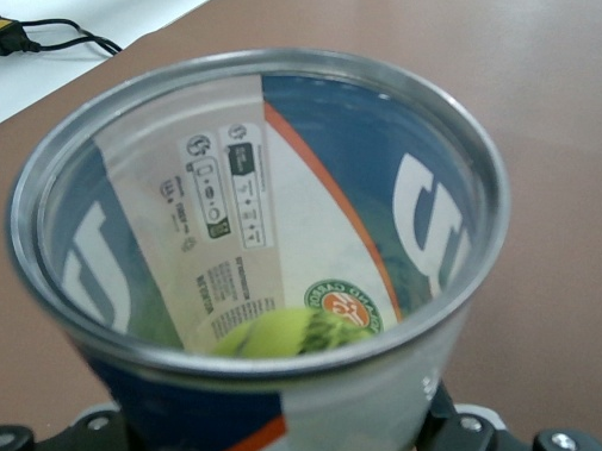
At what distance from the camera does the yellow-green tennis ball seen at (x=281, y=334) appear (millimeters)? 186
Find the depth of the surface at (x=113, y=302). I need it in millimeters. 130
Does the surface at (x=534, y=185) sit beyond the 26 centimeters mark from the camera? Yes
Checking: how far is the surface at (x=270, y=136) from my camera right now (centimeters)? 14.2
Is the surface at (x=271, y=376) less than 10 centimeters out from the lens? Yes
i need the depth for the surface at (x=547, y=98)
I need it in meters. 0.438
